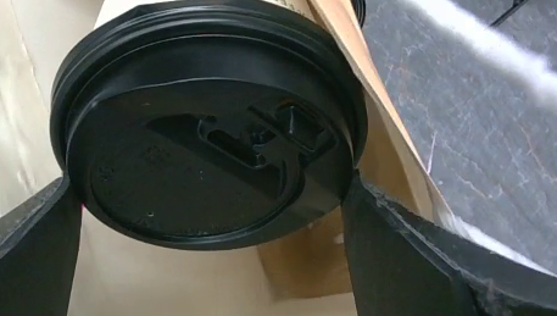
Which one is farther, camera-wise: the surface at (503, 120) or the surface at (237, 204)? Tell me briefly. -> The more distant is the surface at (503, 120).
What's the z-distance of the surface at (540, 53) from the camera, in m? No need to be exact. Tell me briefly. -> Roughly 0.65 meters from the viewpoint.
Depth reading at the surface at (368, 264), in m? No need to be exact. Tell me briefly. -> The camera is 0.13 meters from the surface at (368, 264).
